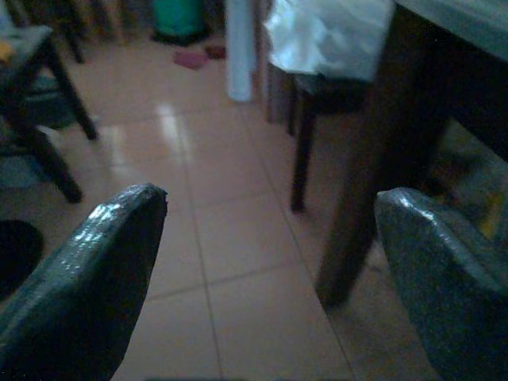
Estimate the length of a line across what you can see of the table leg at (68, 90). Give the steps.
Real size ≈ 36.6 cm
Edge pixels: (46, 46), (93, 139)
Size in pixels = sqrt((93 - 46)^2 + (139 - 46)^2) = 104 px
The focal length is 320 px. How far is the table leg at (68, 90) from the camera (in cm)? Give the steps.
Depth = focal length * real size / size in pixels = 320 * 36.6 / 104 = 112.6 cm
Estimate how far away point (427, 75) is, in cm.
32.1
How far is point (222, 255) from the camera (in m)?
0.918
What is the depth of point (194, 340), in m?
0.772
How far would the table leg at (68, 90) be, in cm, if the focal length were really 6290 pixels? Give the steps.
Depth = focal length * real size / size in pixels = 6290 * 36.6 / 104 = 2213.6 cm
